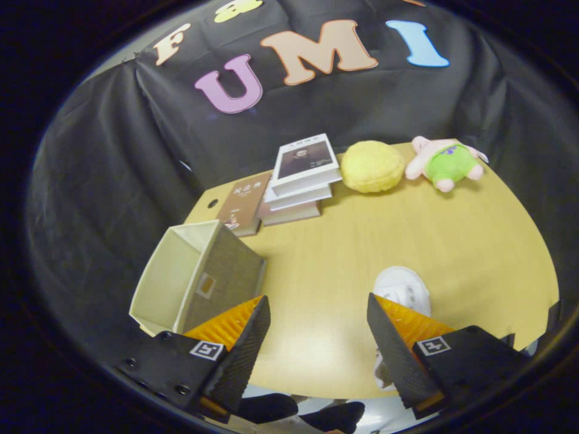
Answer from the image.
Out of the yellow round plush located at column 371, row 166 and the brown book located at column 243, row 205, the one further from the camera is the brown book.
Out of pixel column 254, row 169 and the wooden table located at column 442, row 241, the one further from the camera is pixel column 254, row 169.
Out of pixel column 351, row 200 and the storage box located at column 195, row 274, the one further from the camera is pixel column 351, row 200.
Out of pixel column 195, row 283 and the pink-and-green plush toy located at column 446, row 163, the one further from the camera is the pink-and-green plush toy located at column 446, row 163.
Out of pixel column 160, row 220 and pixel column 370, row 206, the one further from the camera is pixel column 160, row 220.
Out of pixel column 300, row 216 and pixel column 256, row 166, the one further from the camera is pixel column 256, row 166.
